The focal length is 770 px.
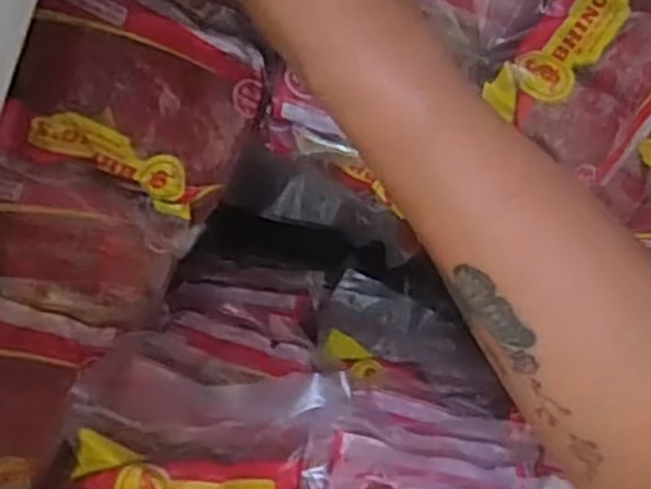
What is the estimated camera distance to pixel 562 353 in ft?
0.805

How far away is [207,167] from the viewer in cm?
41.7

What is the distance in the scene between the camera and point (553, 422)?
255mm

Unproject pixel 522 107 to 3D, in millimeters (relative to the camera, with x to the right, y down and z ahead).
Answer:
(95, -66, 357)

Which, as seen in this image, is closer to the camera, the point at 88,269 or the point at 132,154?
the point at 132,154

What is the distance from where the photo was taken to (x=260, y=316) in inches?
20.14

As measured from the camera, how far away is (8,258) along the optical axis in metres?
0.426

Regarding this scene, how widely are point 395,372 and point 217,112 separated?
20.8 cm

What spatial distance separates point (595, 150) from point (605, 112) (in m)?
0.020

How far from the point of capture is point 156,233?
439mm

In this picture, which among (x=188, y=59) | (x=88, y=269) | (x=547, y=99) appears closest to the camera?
(x=547, y=99)

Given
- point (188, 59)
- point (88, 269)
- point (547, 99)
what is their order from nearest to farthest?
point (547, 99)
point (188, 59)
point (88, 269)

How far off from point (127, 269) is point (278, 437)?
4.85 inches

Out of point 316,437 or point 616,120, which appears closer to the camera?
point 616,120

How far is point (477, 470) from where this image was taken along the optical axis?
16.38 inches

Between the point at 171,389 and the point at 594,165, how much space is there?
0.254 meters

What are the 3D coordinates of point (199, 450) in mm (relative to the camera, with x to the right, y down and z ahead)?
(-59, 100, 402)

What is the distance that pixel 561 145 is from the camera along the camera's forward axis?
36.9cm

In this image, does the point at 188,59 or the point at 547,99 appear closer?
the point at 547,99

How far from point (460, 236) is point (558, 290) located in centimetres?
3.9

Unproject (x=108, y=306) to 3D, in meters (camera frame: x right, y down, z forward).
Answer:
(-0.113, 0.032, 0.442)

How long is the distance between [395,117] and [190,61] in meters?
0.163

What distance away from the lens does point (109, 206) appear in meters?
0.427
